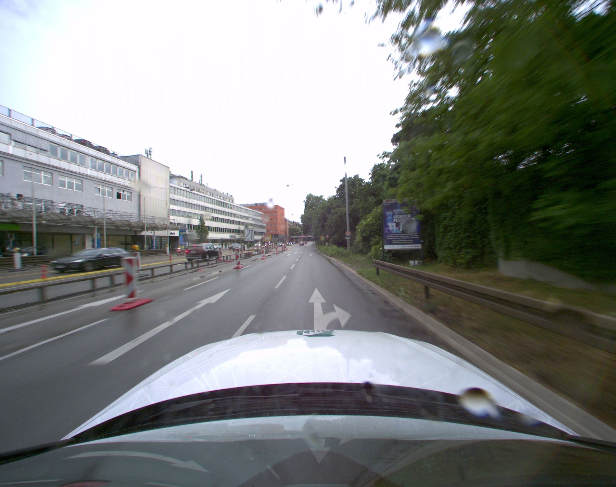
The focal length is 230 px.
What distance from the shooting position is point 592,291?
446 centimetres

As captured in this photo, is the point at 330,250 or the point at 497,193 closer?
the point at 497,193

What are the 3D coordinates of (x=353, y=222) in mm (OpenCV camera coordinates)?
(5907, -2722, 33147)

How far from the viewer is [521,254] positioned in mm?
6061

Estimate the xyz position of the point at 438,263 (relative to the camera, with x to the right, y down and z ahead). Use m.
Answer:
(5.97, 0.99, 10.91)

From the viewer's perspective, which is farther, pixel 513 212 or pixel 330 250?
pixel 330 250

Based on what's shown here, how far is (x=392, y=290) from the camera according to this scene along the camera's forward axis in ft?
21.2

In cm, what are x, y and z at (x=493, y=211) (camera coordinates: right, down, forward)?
(569, -95, 726)

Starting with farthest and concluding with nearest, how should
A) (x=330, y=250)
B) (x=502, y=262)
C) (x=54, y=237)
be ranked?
(x=54, y=237), (x=330, y=250), (x=502, y=262)

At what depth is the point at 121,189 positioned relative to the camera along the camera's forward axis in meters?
41.6

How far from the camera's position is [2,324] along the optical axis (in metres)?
4.76

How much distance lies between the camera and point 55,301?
6701 mm

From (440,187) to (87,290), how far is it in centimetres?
1232

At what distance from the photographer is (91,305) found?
6.02 m

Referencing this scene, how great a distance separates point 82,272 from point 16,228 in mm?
25286

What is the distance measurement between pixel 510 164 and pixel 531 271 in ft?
8.91

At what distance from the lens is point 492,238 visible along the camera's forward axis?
7.44 m

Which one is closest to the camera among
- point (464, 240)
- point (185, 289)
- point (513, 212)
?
point (513, 212)

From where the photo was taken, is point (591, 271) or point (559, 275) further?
point (559, 275)

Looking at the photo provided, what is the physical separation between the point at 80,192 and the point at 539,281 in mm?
50980

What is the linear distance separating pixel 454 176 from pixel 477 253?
15.2 feet

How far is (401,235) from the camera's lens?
11.9 metres

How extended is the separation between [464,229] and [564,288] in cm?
504
